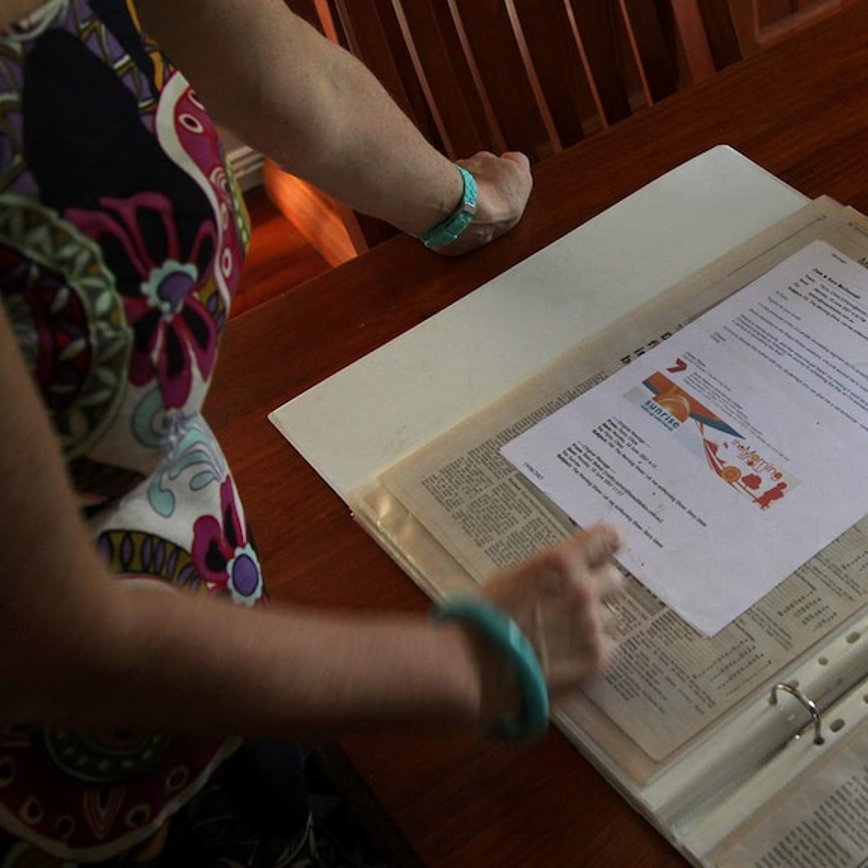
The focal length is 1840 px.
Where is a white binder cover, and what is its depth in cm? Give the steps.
Position in the image: (532, 317)
Endpoints: (301, 453), (767, 172)
Span in the image = √((767 - 301)² + (453 - 172)²) = 544 px
True span ≈ 35.0 cm
Depth = focal length · true span / span in the image = 1840 · 35.0 / 544 = 118.4 cm
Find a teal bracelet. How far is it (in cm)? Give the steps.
Position in the image: (515, 655)
Endpoints: (470, 597), (544, 731)
Span in the image = √((544 - 470)² + (731 - 597)²) = 153 px
True span ≈ 7.5 cm
Depth = focal length · true span / span in the image = 1840 · 7.5 / 153 = 90.2 cm
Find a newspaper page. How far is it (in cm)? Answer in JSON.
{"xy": [840, 575], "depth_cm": 102.2}
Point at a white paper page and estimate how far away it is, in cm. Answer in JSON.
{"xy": [766, 432], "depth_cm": 108.9}
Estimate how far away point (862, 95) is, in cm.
130.6
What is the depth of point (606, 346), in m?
1.150
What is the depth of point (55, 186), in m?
0.819
